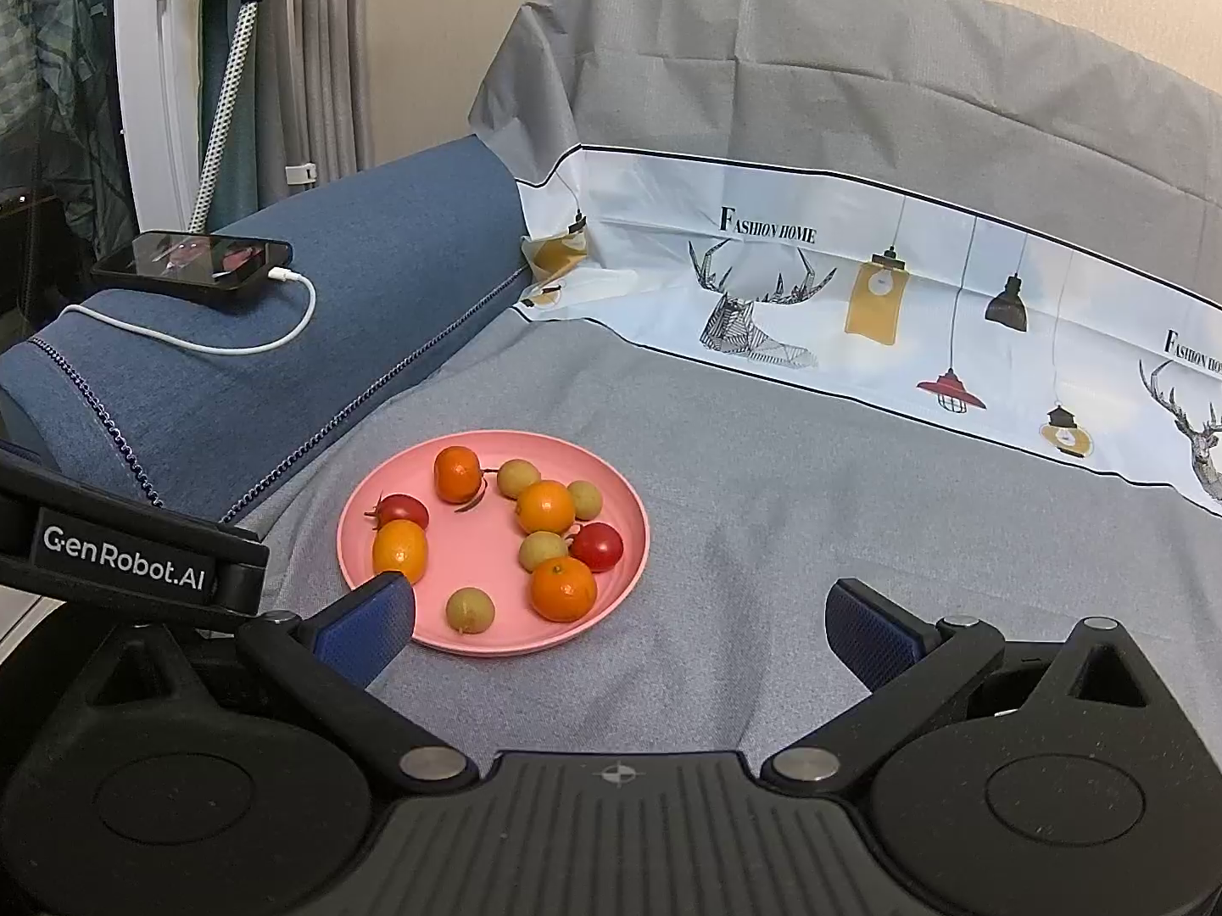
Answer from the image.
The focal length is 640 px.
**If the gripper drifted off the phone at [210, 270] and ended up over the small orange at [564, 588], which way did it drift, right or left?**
right

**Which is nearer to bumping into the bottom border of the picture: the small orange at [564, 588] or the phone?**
the small orange

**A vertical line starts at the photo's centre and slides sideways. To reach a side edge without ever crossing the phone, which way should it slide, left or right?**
right

